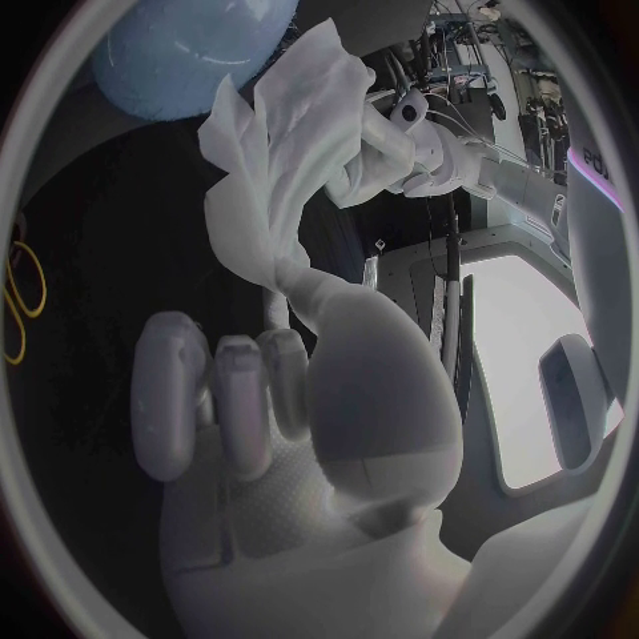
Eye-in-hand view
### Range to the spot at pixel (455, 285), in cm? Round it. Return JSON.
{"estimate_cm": 45}

